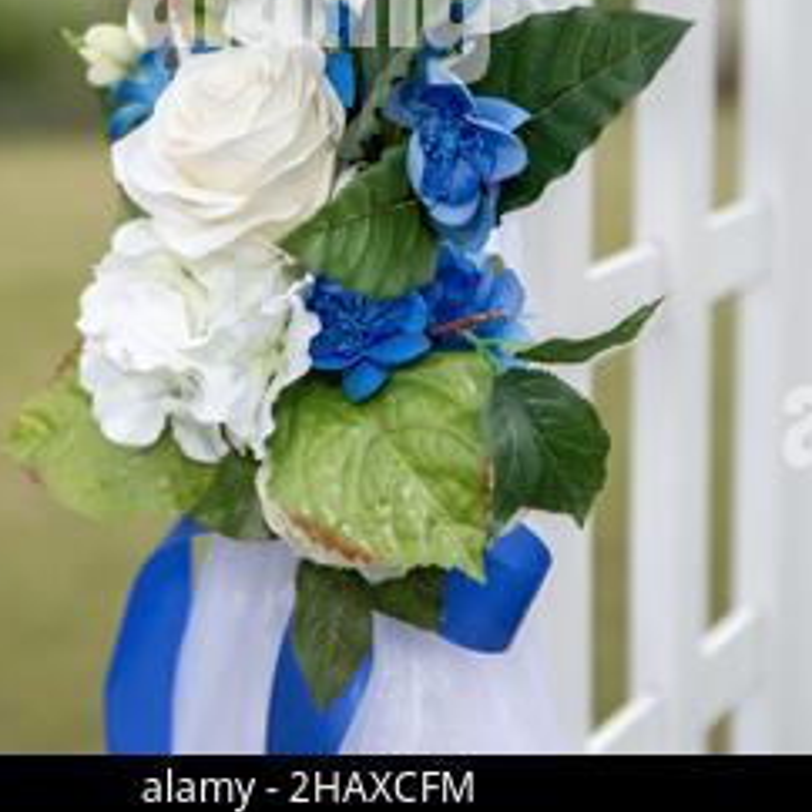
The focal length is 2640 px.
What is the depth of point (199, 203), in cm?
104.9
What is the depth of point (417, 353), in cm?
105.6
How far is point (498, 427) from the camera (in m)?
1.052
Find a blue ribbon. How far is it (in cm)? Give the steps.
Position in the image: (290, 692)
Opposite edges: (109, 679), (535, 595)
Apparent size = sqrt((535 - 109)**2 + (679 - 595)**2) = 434 px
True size ~ 19.9 cm
Distance from the camera = focal length * true size / apparent size = 2640 * 19.9 / 434 = 121.1 cm
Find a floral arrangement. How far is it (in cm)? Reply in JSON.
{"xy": [353, 135], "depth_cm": 108.6}
